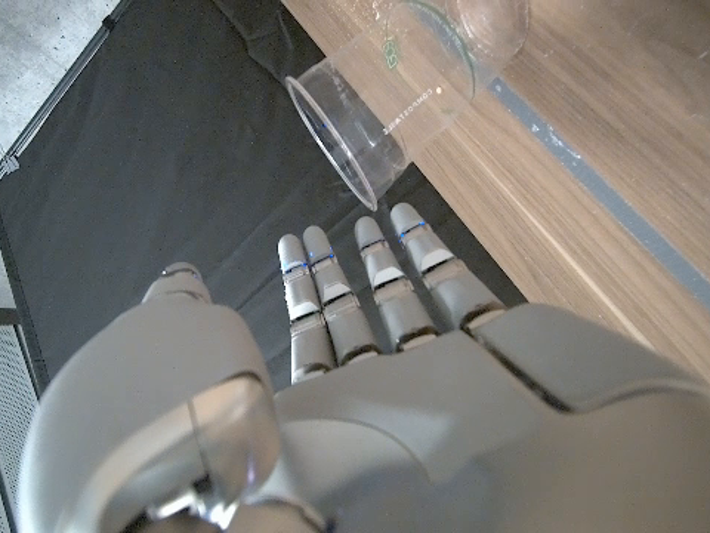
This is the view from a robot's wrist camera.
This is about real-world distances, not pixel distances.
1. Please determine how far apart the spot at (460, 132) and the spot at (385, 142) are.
Close to 18.5 centimetres.
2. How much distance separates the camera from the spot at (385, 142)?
It's about 19.0 centimetres away.
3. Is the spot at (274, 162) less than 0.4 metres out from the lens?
no
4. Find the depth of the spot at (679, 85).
16.1 centimetres from the camera.
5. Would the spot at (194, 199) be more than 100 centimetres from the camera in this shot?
no
